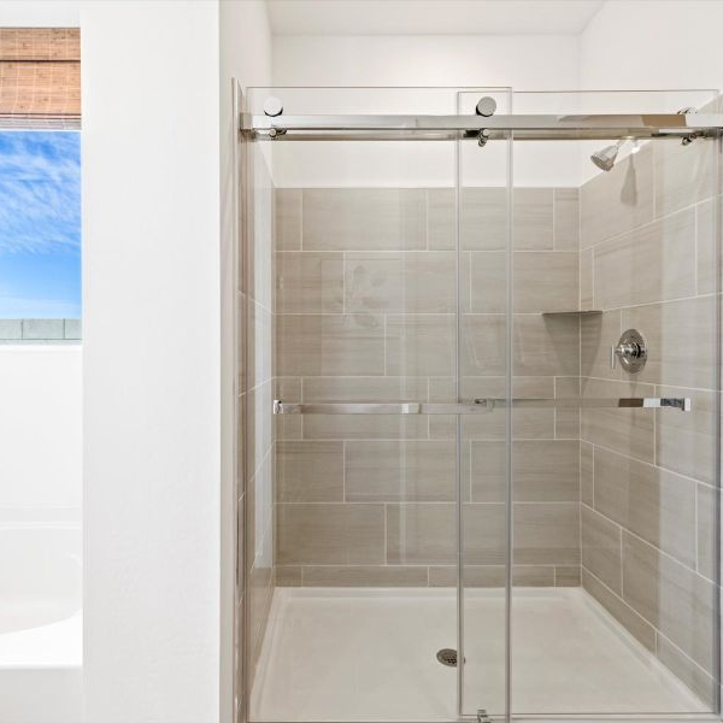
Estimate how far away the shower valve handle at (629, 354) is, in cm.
148.8
